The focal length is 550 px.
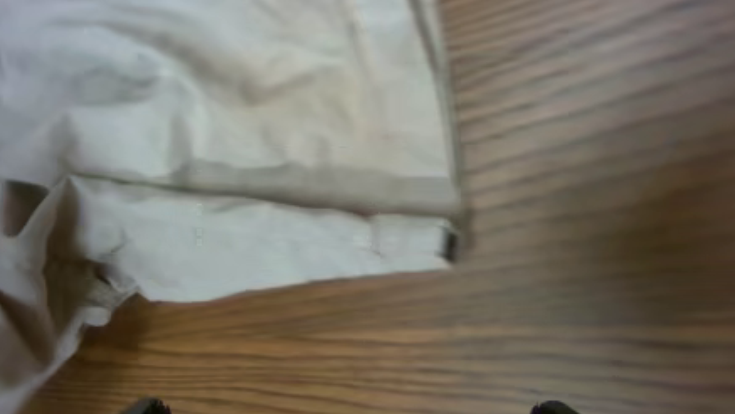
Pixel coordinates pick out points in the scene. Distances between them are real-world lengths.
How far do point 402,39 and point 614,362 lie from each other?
6.46 inches

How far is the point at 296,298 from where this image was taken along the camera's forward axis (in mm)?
294

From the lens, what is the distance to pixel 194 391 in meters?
0.34

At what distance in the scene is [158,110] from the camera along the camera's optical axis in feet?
0.96

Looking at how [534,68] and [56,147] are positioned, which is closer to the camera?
[534,68]

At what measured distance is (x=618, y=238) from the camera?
0.22 m

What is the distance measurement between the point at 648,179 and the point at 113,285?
0.29 metres

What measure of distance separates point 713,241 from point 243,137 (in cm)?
21.1

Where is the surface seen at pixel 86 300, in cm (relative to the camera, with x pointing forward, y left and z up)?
(30.8, 16.3, -5.4)

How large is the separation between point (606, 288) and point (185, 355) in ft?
0.81

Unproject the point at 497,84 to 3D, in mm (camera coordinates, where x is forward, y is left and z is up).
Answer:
(234, -54, 51)

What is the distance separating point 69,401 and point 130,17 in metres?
0.29

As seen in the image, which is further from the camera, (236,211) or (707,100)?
(236,211)

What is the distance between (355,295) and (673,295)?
141 millimetres

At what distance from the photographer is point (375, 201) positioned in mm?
264

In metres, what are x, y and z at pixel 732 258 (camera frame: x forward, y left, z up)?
(0.207, -0.136, -0.019)

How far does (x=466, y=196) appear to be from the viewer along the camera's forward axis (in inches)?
9.68

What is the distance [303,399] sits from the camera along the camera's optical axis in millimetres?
302

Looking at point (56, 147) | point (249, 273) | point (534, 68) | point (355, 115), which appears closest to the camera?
point (534, 68)

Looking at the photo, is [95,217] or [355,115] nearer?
[355,115]

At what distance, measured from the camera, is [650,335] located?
0.731 feet

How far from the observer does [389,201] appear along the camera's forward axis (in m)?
0.26

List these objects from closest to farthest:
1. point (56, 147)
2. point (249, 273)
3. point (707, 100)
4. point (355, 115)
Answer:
point (707, 100)
point (355, 115)
point (249, 273)
point (56, 147)
